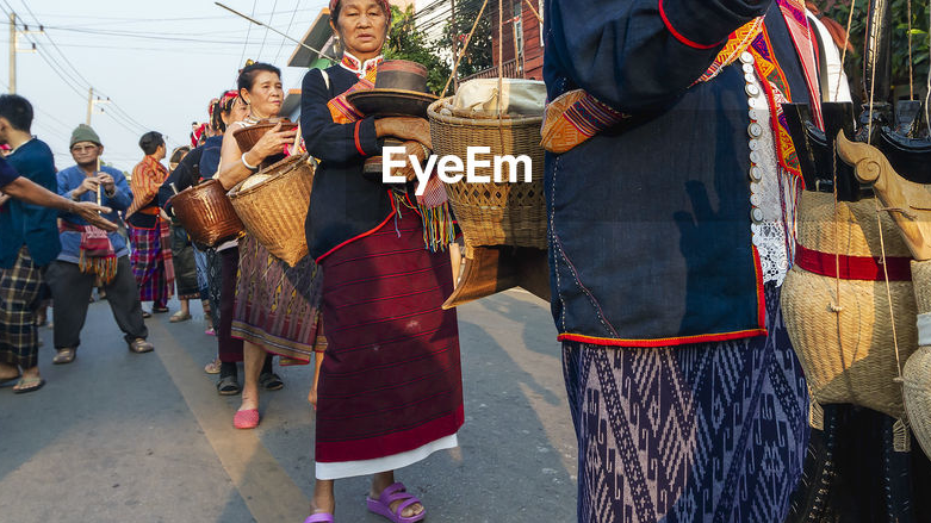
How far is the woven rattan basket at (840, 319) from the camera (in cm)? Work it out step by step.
Opposite edges: (830, 193), (830, 403)
True span ≈ 25.1 cm
Span in the image = 403 − 193 = 210 px
Focal length ≈ 860 px
Distance from the camera = focal length × true span / span in the image = 860 × 25.1 / 210 = 102.8 cm
